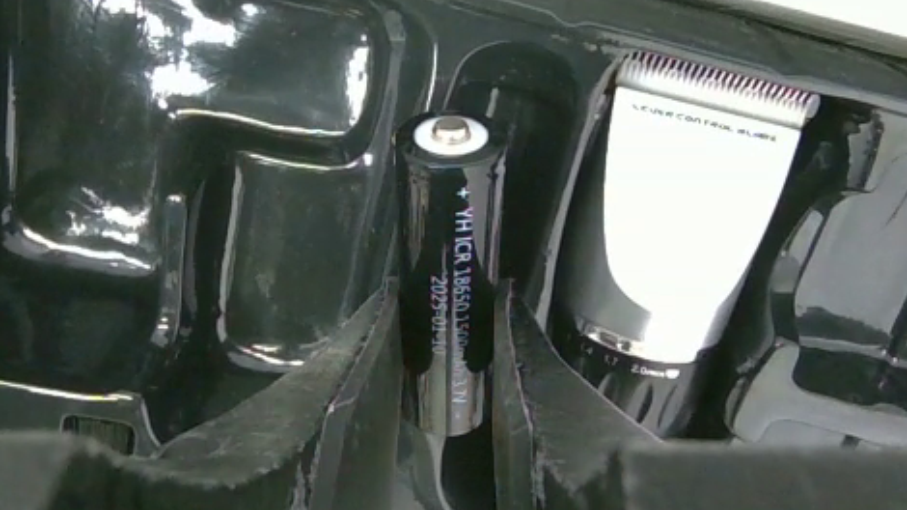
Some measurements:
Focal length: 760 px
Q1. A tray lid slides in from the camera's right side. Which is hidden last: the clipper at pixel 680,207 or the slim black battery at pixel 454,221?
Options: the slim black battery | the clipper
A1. the slim black battery

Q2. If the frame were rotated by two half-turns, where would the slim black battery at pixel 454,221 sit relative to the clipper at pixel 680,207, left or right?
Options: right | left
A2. left

